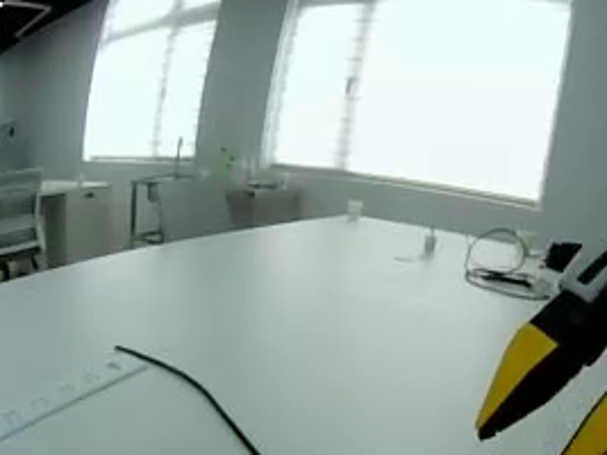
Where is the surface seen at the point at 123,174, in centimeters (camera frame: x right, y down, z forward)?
(-171.6, -55.7, 431.2)

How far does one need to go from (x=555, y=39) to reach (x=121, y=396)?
2.47 meters

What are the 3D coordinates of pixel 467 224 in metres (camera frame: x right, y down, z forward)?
(0.850, -0.028, 2.425)

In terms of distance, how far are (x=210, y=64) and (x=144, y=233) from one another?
4.474ft

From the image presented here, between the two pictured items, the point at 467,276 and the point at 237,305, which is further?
the point at 467,276

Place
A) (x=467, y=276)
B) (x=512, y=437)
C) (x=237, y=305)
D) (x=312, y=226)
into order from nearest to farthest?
1. (x=512, y=437)
2. (x=237, y=305)
3. (x=467, y=276)
4. (x=312, y=226)

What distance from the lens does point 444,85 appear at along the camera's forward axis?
252.8 cm

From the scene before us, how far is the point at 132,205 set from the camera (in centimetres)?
354.7

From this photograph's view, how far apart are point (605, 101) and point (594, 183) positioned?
42.4 cm

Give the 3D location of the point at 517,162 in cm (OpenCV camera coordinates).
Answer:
(106.9, -36.5, 230.3)

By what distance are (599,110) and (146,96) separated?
363.1 centimetres

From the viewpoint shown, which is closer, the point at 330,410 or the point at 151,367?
the point at 330,410

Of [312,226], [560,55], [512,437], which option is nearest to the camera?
[512,437]

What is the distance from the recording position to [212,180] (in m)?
2.09

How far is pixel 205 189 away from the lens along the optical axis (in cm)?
201.9

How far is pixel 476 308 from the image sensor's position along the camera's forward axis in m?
0.94

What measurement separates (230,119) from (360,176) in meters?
1.18

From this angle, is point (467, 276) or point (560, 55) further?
point (560, 55)

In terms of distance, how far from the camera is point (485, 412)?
0.17 metres

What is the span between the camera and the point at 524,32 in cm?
224.0

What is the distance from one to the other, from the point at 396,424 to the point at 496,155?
2167 mm

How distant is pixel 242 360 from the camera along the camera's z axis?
25.17 inches

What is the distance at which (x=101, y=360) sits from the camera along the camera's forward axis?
62.1 centimetres
